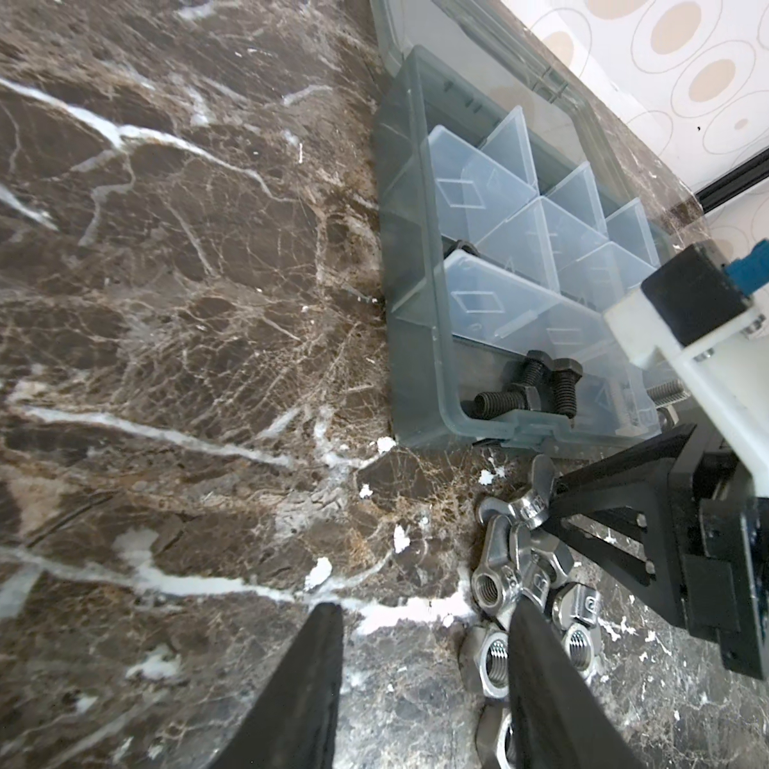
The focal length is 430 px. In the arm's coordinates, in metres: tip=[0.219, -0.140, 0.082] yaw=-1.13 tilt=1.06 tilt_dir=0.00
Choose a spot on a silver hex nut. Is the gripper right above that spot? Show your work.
Silver hex nut: pixel (486, 644)
Spot straight below the gripper: (283, 623)
Offset right in the picture ≈ 0.085 m
Offset up in the picture ≈ -0.009 m
Picture right, in the arm's axes = (cos(yaw), sin(yaw)) = (cos(-1.13), sin(-1.13)) = (0.427, -0.904)
Picture up, in the arm's axes = (-sin(yaw), cos(yaw)) = (0.904, 0.427)
Move = offset right · picture right + offset up · picture up = 0.085 · (0.427, -0.904) + (-0.009) · (0.904, 0.427) = (0.028, -0.081) m
New position = tip + move = (0.219, -0.140) + (0.028, -0.081) = (0.247, -0.221) m
Distance to move = √(0.028² + (-0.081)²) = 0.086 m
Lined up (within 0.02 m)? 0.086 ≥ 0.02, so no
